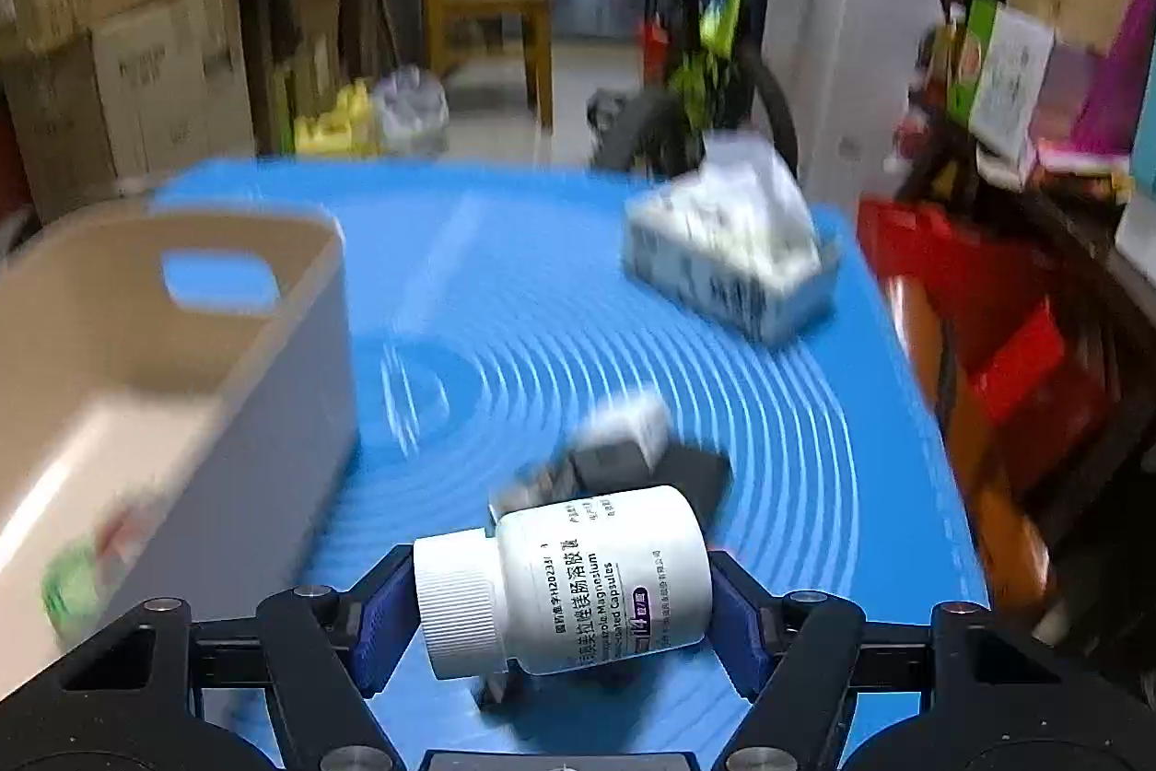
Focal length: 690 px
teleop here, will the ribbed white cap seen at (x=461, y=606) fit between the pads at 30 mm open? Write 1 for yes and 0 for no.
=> 1
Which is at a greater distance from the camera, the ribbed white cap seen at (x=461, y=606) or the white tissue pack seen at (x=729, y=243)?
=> the white tissue pack
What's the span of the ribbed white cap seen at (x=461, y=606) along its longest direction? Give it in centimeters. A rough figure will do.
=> 3 cm
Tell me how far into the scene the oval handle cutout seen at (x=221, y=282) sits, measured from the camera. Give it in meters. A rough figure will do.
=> 0.48 m
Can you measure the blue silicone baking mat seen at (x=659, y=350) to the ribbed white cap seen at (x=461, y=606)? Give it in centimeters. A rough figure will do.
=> 32 cm
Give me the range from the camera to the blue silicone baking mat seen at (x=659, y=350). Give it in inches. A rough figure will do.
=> 17 in
